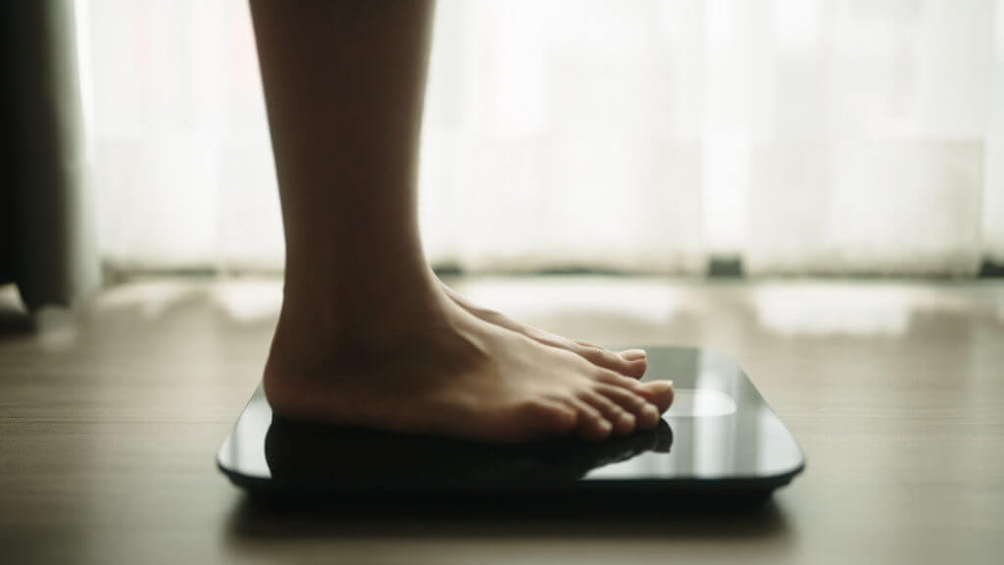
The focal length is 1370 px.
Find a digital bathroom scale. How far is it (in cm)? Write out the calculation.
Position in the image: (442, 469)
Edge pixels: (221, 469), (791, 436)
Size in pixels = √((791 - 221)² + (469 - 436)²) = 571 px
Physical size ≈ 29.0 cm
Distance = focal length × physical size / size in pixels = 1370 × 29.0 / 571 = 69.6 cm
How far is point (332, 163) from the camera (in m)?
0.743
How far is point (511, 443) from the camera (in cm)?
71.9
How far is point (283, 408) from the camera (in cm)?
76.3
